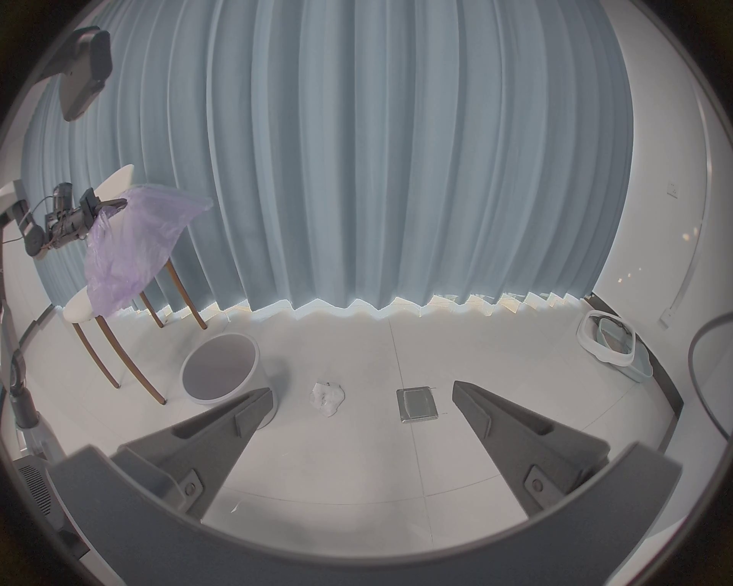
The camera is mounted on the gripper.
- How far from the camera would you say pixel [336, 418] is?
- I'd say 53.2 centimeters.
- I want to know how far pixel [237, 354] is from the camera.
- Its depth is about 52.8 centimeters.
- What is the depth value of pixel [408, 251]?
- Roughly 81.9 centimeters.
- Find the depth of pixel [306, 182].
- Around 66.6 centimeters.
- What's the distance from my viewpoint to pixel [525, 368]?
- I'd estimate 63.7 centimeters.
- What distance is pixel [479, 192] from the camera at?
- 64.1 centimeters.
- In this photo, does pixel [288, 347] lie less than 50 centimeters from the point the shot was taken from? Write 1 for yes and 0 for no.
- 0
